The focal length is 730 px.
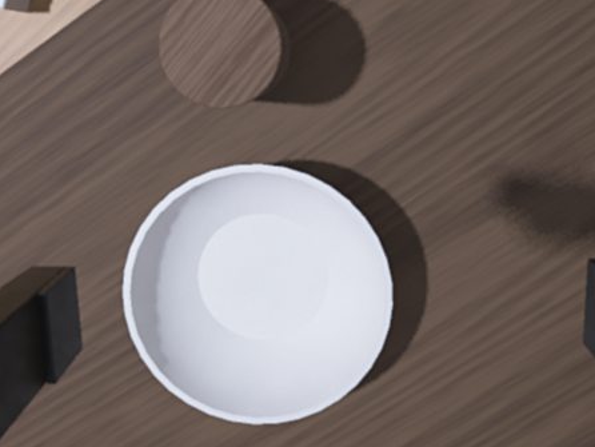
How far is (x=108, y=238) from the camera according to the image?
36.5 cm

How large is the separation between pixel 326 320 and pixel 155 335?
0.083m

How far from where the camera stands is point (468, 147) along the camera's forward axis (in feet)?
1.138

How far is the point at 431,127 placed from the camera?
1.134ft

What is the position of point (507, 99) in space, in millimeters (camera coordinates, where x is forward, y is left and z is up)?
(341, -99, 59)

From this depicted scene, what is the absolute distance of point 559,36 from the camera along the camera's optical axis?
0.334m

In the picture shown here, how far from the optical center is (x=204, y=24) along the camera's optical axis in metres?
0.277

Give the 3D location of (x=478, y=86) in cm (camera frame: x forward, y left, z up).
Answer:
(34.0, -8.5, 6.5)

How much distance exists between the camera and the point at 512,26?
33.4 cm

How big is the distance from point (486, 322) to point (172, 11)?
0.698 ft

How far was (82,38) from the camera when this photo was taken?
344 millimetres

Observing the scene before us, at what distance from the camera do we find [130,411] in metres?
0.385
